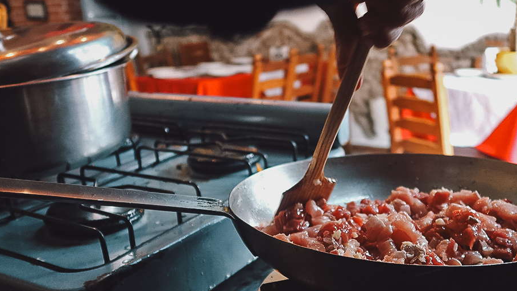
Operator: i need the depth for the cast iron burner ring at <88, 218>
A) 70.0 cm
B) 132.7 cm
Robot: A
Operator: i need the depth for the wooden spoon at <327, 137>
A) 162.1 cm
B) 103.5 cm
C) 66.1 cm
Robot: C
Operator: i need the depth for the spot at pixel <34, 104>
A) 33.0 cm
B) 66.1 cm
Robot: B
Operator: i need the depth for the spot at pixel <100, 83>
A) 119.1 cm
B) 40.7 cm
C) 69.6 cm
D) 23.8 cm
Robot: C
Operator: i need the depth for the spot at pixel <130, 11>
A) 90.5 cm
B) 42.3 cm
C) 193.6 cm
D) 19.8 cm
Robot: B
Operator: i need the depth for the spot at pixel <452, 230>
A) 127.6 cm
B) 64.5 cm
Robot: B
